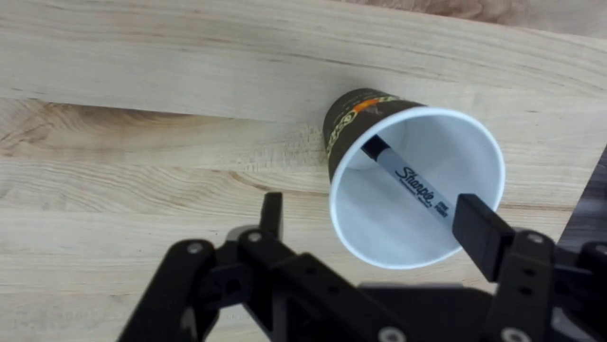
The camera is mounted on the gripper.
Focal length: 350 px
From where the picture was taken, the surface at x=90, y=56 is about 22.6 centimeters away.
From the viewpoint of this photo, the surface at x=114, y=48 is 22.5 centimeters away.
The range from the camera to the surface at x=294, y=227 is 29.9 centimeters.
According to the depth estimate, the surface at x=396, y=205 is 22.1 centimeters from the camera.
